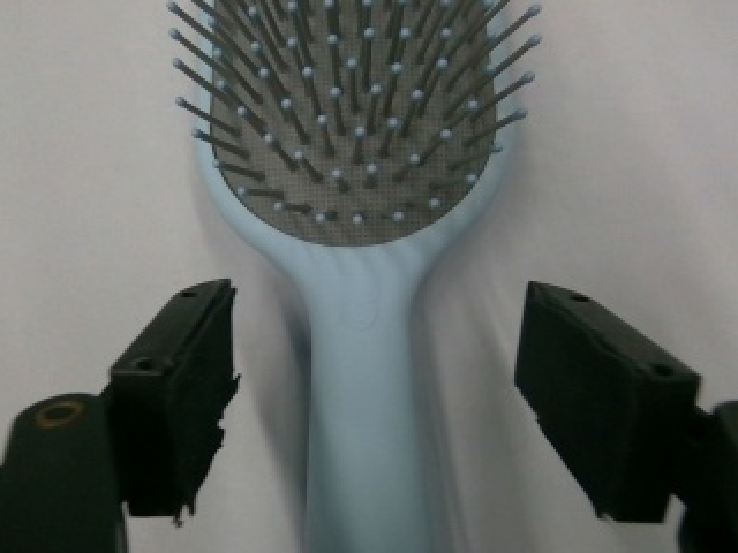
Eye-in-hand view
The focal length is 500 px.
- What depth does the camera see the hairbrush located at (356,127) at? Measure in inches. Answer in JSON.
- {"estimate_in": 4.0}
- Using depth, how far is the surface at (639,192) from the hairbrush located at (356,127)? Measure in inches. Answer in JSON.
- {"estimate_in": 2.9}
- What distance separates the surface at (291,385) from the camera? Measure in inches. Answer in JSON.
- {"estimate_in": 4.6}
